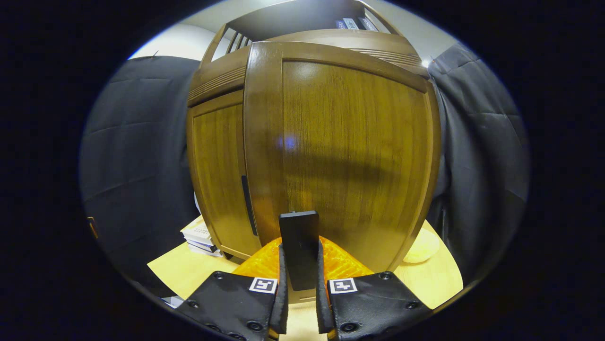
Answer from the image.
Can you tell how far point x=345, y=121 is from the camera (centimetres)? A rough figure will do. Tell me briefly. Along the camera's viewing axis, point x=345, y=121 is 10 cm out.
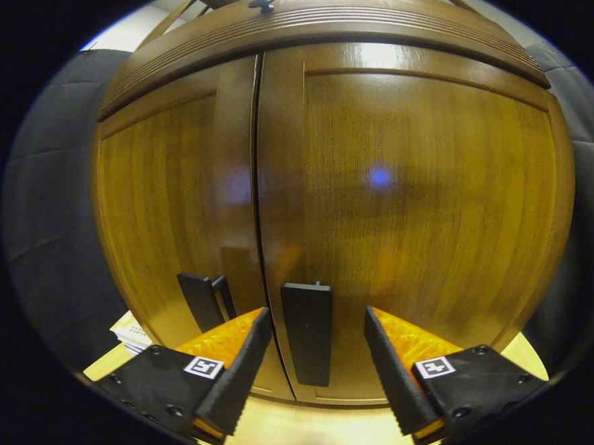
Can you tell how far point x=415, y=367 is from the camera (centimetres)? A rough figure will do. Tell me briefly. Along the camera's viewing axis, point x=415, y=367 is 6 cm out.
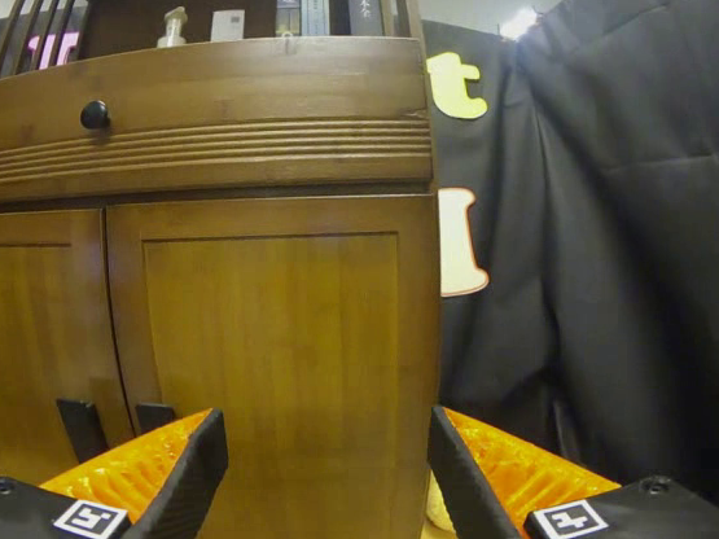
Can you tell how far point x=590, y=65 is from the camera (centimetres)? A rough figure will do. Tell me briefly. Along the camera's viewing axis, point x=590, y=65 is 85 cm out.
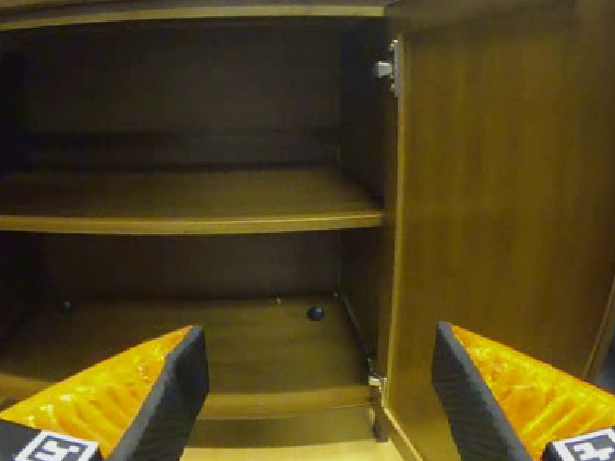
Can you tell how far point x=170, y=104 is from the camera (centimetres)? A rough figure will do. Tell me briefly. Along the camera's viewing axis, point x=170, y=104 is 73 cm out.
